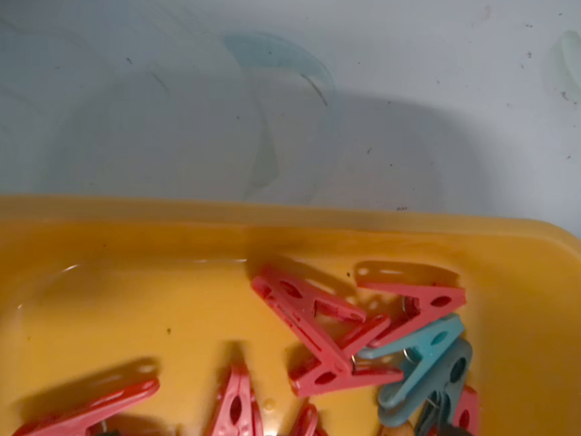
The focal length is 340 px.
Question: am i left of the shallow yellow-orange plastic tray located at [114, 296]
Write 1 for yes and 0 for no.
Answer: 0

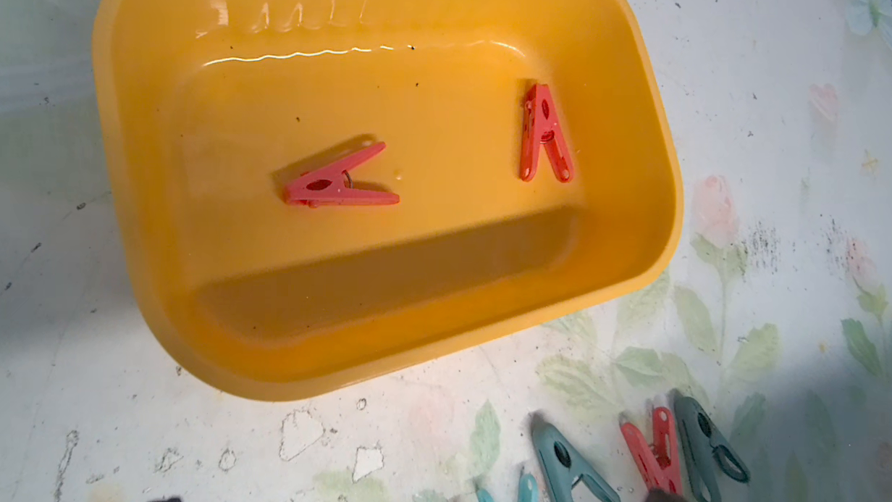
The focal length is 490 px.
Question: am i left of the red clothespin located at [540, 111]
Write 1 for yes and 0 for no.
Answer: 1

